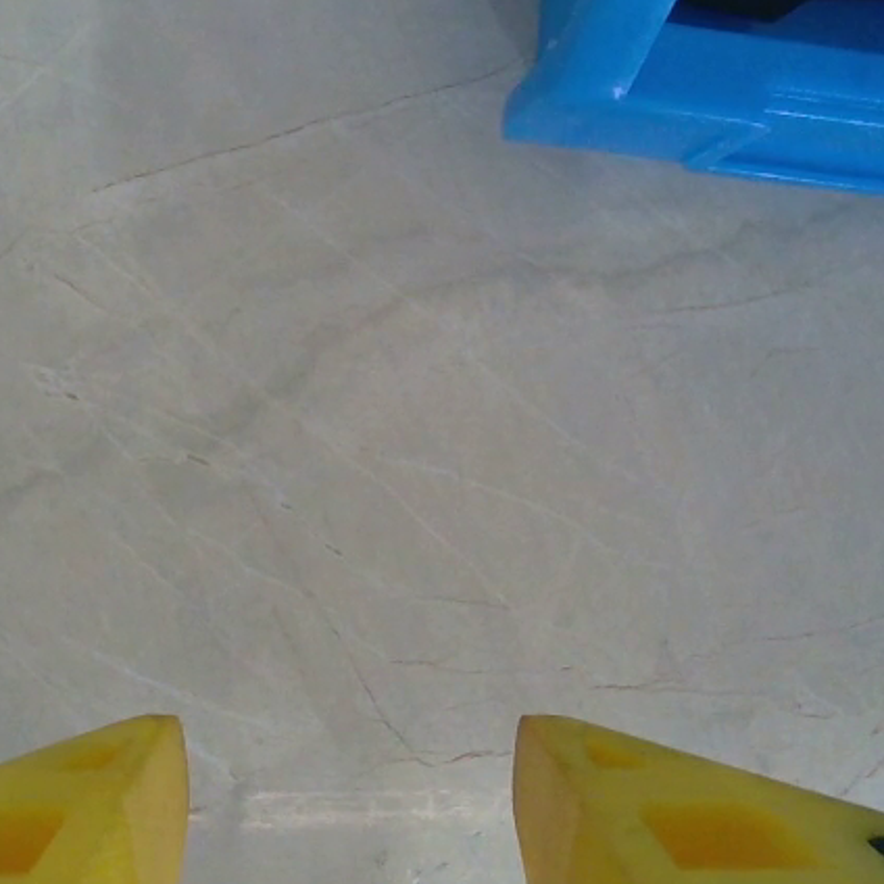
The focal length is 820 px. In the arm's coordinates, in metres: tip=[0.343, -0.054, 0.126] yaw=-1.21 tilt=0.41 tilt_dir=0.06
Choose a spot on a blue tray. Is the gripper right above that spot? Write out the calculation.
Blue tray: pixel (857, 94)
Where the gripper would land: (288, 570)
Gap right in the picture ≈ 0.100 m
Gap up in the picture ≈ 0.095 m
Picture right, in the arm's axes = (cos(yaw), sin(yaw)) = (cos(-1.21), sin(-1.21)) = (0.353, -0.936)
Picture up, in the arm's axes = (-sin(yaw), cos(yaw)) = (0.936, 0.353)
Move = gap right · picture right + gap up · picture up = 0.100 · (0.353, -0.936) + 0.095 · (0.936, 0.353) = (0.124, -0.060) m
Target = tip + move = (0.343, -0.054) + (0.124, -0.060) = (0.467, -0.114) m
Length of the move = √(0.124² + (-0.060)²) = 0.138 m
Lined up (within 0.02 m)? 0.138 ≥ 0.02, so no
